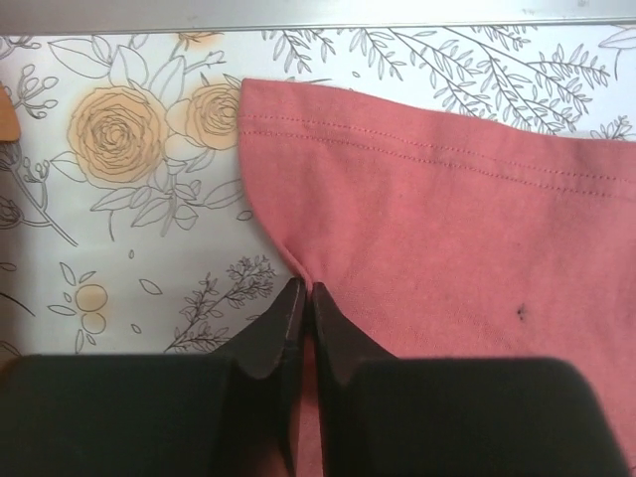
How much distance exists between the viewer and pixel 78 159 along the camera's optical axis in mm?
153

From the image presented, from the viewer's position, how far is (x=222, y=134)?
0.500 ft

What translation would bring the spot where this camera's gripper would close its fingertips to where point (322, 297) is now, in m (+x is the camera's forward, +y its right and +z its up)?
(-0.026, 0.005, 0.001)

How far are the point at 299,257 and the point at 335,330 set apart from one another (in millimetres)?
59

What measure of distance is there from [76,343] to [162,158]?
0.267ft

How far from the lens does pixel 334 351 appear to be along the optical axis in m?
0.08

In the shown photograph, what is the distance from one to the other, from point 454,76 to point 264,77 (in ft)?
0.24

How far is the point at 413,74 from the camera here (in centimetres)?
15.2

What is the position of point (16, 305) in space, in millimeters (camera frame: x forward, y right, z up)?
(153, -117, -25)

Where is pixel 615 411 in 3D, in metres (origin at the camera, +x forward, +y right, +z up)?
(0.149, 0.118, -0.066)

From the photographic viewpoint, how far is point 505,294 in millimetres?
151

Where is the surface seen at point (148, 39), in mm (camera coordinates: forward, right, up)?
(152, -64, 80)

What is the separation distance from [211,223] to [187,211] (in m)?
0.01

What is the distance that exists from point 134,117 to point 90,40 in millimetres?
35

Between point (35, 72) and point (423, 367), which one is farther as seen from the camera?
point (35, 72)

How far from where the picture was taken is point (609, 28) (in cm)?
15.3

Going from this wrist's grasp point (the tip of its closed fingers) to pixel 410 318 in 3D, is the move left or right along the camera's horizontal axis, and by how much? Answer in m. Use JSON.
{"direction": "right", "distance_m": 0.041}

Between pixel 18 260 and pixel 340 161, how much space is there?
133mm

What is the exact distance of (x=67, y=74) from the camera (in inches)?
5.98

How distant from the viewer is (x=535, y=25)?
0.15 meters

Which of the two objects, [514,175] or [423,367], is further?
[514,175]

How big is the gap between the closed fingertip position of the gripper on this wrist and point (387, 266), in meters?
0.03

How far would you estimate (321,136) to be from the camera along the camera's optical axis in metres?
0.15

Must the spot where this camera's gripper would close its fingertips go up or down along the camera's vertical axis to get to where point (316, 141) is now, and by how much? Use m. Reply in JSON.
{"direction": "up", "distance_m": 0.057}

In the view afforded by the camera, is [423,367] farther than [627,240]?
No
